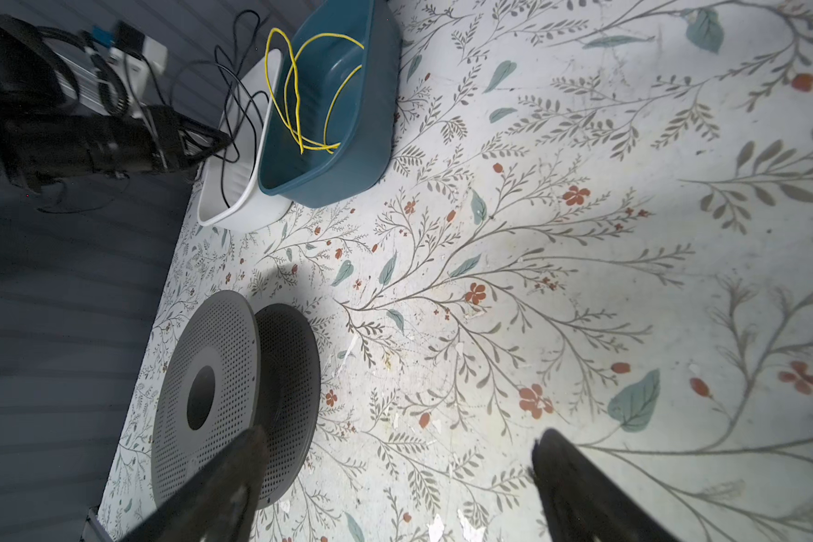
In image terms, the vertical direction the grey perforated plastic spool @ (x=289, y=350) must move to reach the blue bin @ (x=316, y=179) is up.
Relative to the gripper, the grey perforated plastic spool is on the left.
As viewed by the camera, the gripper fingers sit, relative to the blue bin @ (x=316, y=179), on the right.
